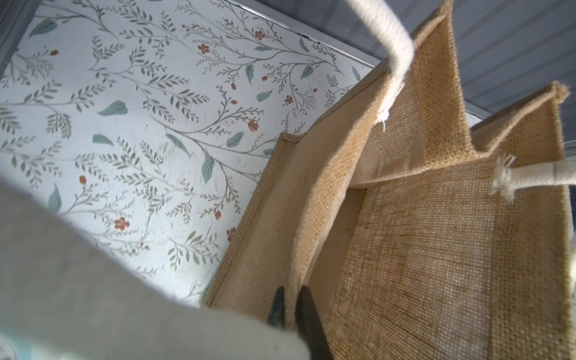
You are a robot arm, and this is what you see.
(1) What's the camera depth reading for point x=128, y=120 in cm? Round it.
Solution: 27 cm
(2) Tell me the distance from the viewpoint to point x=145, y=77. Measure in cm. Round it.
Solution: 29 cm
(3) In this picture, how far from the camera is point x=283, y=52 in cm? Round it.
Solution: 36 cm
